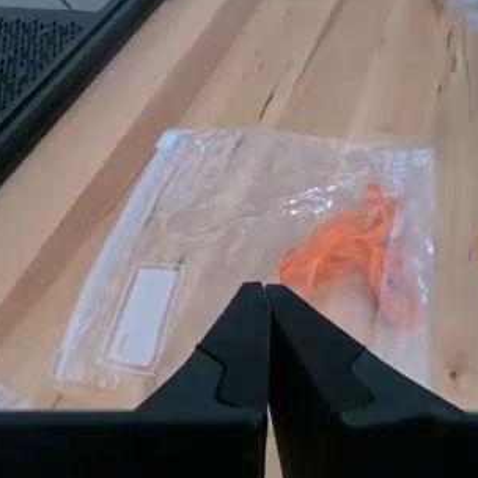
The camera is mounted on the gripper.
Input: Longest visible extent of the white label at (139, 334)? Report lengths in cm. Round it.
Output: It's about 5 centimeters long.
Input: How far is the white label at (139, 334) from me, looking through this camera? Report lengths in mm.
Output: Roughly 227 millimeters from the viewpoint.
